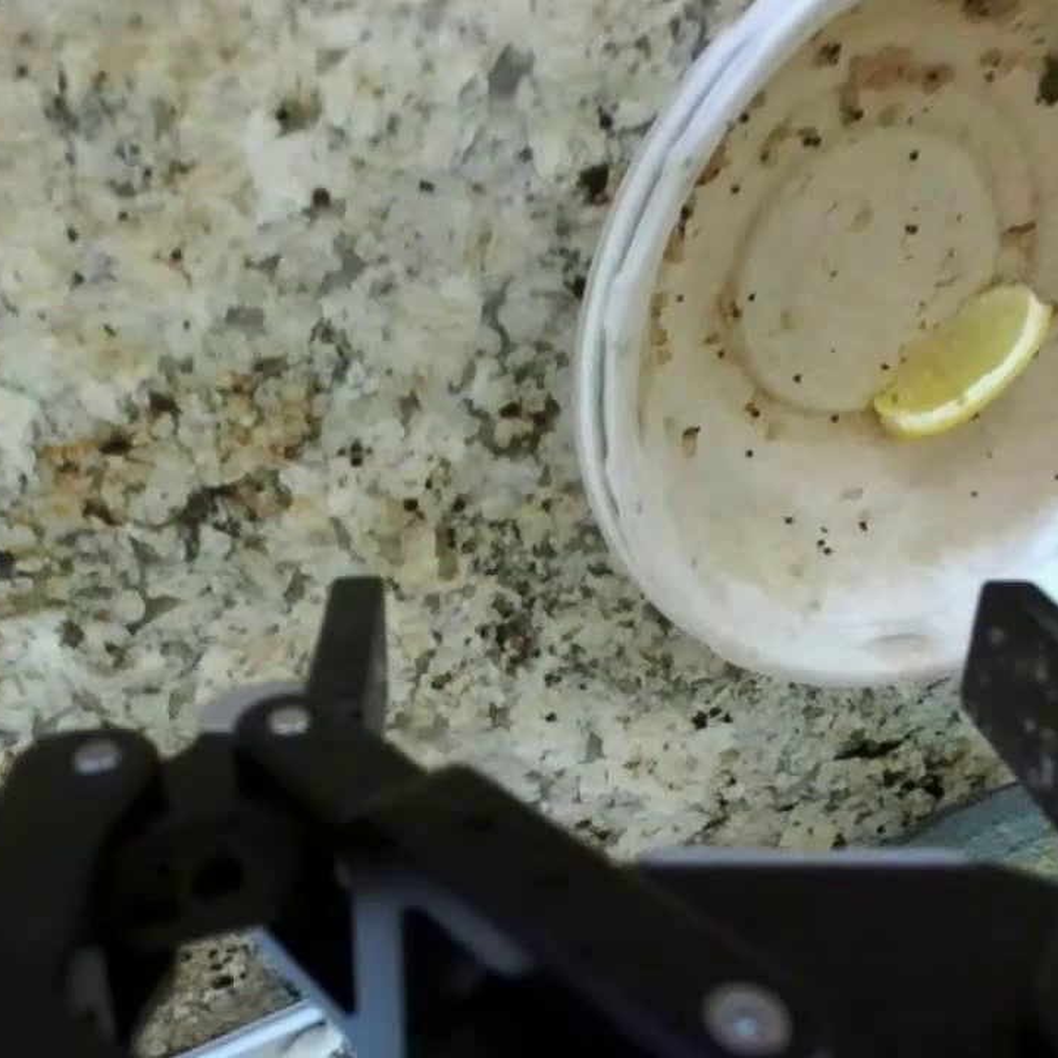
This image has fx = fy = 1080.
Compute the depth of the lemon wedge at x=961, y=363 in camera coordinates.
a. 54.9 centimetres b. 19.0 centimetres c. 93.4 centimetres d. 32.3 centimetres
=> d
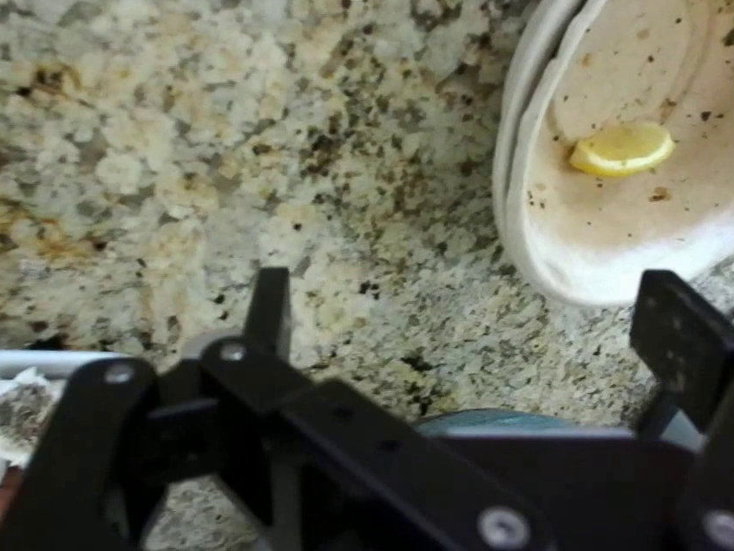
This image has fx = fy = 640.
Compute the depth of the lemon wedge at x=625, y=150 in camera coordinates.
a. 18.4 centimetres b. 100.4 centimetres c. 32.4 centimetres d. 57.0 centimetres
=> c
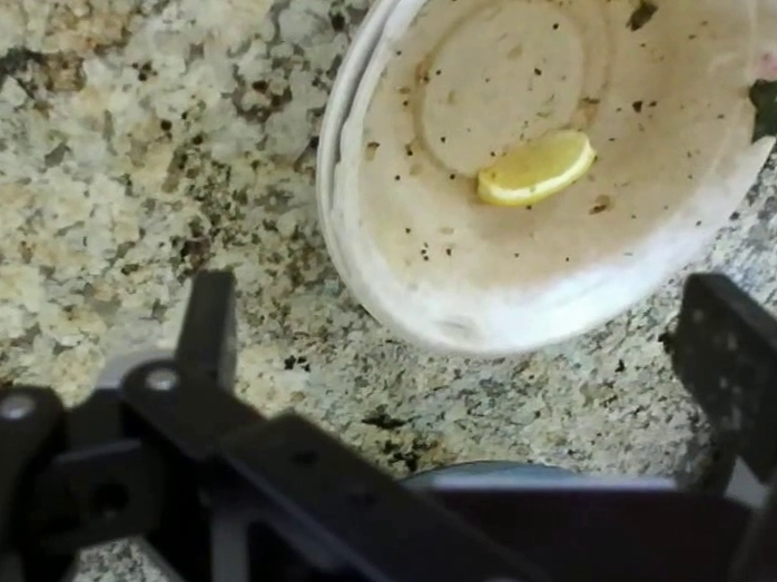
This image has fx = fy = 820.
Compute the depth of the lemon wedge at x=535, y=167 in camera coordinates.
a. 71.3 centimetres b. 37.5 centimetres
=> b
